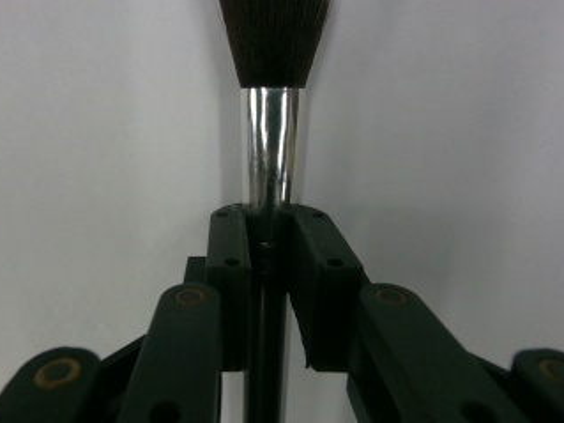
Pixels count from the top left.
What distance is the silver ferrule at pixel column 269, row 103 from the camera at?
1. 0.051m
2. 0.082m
2
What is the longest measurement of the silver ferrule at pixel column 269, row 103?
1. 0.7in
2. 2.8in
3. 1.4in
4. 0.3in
3
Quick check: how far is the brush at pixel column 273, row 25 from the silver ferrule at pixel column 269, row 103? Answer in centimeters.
1.5cm
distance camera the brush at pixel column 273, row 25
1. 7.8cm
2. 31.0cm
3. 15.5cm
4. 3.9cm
1
